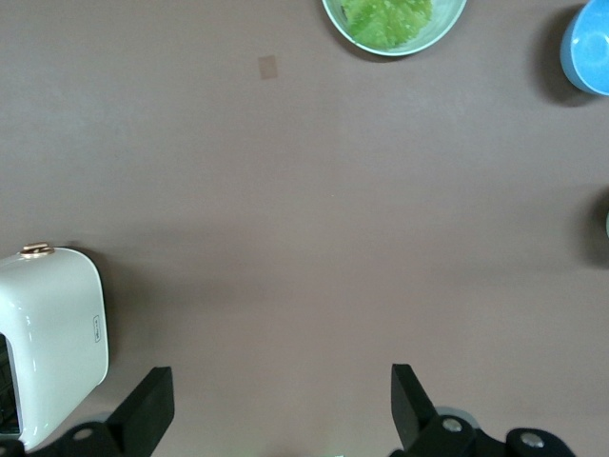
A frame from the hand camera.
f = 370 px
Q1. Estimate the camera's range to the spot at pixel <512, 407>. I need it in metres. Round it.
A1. 0.63 m

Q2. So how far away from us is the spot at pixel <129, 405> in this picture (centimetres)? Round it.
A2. 12 cm

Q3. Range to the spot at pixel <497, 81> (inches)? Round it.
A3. 21 in

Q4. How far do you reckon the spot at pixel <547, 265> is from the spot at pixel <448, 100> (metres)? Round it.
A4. 0.31 m

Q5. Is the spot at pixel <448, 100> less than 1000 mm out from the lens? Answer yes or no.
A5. Yes

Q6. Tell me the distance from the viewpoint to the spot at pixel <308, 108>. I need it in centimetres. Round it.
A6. 52 cm

